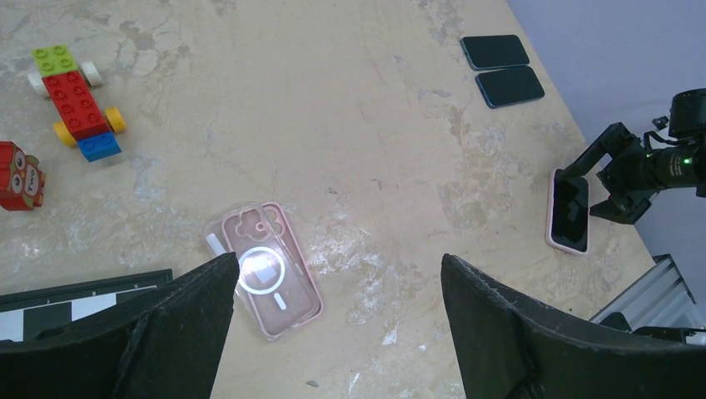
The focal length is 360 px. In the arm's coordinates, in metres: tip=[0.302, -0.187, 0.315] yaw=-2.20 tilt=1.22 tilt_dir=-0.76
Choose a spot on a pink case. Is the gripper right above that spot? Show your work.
Pink case: pixel (275, 288)
Spot straight below the gripper: (265, 308)
Error right in the picture ≈ 0.010 m
Error up in the picture ≈ 0.023 m
Picture right, in the arm's axes = (cos(yaw), sin(yaw)) = (cos(-2.20), sin(-2.20)) = (-0.589, -0.808)
Picture up, in the arm's axes = (-sin(yaw), cos(yaw)) = (0.808, -0.589)
Move = error right * picture right + error up * picture up = 0.010 * (-0.589, -0.808) + 0.023 * (0.808, -0.589) = (0.013, -0.022) m
New position = tip + move = (0.302, -0.187) + (0.013, -0.022) = (0.315, -0.209) m
Distance to move = sqrt(0.013^2 + (-0.022)^2) = 0.026 m
Lined up (within 0.02 m)? 0.026 >= 0.02, so no
